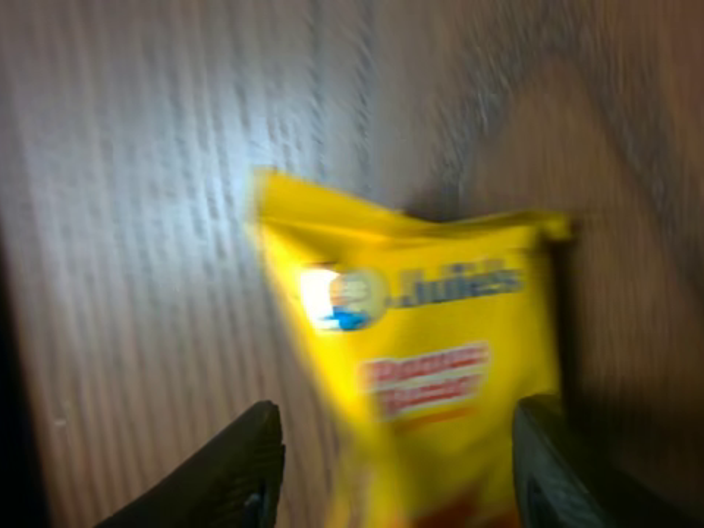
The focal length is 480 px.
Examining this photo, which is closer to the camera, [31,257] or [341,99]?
[341,99]

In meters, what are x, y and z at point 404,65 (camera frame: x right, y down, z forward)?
(0.013, -0.047, 0.112)

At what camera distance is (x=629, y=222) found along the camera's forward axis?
0.331 ft

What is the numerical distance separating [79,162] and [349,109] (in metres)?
0.081

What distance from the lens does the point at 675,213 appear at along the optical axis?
0.322 feet

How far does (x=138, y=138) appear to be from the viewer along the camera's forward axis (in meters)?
0.135

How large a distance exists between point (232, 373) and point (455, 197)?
7.7 centimetres

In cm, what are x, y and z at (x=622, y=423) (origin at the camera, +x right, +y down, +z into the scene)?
(6.3, 3.7, 10.6)

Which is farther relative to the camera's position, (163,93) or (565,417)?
(163,93)

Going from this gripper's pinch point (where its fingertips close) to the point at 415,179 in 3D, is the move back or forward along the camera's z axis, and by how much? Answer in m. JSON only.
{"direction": "forward", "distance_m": 0.019}

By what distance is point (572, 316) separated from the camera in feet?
0.349

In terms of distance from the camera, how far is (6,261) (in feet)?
0.503

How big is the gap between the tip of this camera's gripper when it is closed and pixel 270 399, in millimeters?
47

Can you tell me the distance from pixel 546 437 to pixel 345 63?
0.093 m

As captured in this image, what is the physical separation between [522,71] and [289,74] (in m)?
0.057

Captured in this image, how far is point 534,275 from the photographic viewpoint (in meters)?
0.088

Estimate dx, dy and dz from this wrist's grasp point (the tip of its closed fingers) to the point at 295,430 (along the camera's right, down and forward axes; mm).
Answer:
(-23, 11, 36)

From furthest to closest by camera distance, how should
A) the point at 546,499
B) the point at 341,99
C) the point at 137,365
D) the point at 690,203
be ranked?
the point at 137,365 → the point at 341,99 → the point at 690,203 → the point at 546,499

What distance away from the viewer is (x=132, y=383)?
14.4 cm

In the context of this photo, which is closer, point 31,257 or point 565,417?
point 565,417

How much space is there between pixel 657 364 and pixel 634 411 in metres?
0.012

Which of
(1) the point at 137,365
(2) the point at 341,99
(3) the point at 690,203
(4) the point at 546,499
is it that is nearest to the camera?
(4) the point at 546,499

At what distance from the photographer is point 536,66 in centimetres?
10.3

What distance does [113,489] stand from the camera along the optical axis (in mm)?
151

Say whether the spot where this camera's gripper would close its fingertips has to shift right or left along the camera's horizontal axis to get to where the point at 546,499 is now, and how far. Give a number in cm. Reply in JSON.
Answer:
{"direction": "right", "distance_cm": 2.4}

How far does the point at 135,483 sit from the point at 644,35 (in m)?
0.179

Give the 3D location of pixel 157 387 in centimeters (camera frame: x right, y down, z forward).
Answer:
(-5.6, 3.6, 14.2)
